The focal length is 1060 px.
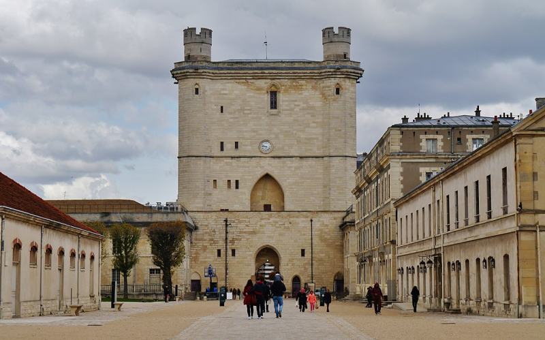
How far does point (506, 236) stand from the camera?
33.5 m

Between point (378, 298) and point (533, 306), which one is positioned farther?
point (378, 298)

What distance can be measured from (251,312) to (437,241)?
14290 millimetres

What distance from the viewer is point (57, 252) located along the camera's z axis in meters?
40.7

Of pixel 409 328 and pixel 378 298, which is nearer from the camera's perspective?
pixel 409 328

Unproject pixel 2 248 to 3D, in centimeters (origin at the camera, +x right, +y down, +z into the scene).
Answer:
(-841, 244, 3306)

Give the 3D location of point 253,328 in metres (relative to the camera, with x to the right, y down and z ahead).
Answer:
(-0.49, 4.03, 26.97)

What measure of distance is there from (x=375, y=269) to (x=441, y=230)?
2488 centimetres

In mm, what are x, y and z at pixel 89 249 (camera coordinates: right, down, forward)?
(-8282, 3609, 48094)

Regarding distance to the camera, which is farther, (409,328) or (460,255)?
(460,255)

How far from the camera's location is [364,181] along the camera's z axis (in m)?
73.7

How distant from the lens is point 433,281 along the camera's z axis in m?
47.0

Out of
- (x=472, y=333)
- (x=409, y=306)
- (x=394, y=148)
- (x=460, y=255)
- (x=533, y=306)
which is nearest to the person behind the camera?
(x=472, y=333)

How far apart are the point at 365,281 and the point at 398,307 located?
83.7ft

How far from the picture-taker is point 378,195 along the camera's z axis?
6681 centimetres

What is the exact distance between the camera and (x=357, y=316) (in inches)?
1496

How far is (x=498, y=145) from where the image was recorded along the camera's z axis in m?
34.4

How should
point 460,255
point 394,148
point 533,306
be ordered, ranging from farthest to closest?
point 394,148 → point 460,255 → point 533,306

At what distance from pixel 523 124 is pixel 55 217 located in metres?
19.3

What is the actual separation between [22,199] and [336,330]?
54.2ft

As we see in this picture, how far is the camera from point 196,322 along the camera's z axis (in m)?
31.8

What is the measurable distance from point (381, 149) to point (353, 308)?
47.5 ft

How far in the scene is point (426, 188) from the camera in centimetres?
4812
